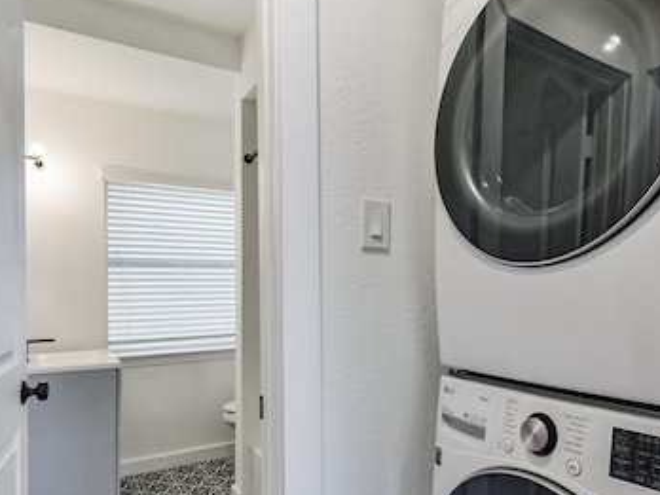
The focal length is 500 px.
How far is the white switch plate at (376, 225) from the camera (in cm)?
115.2
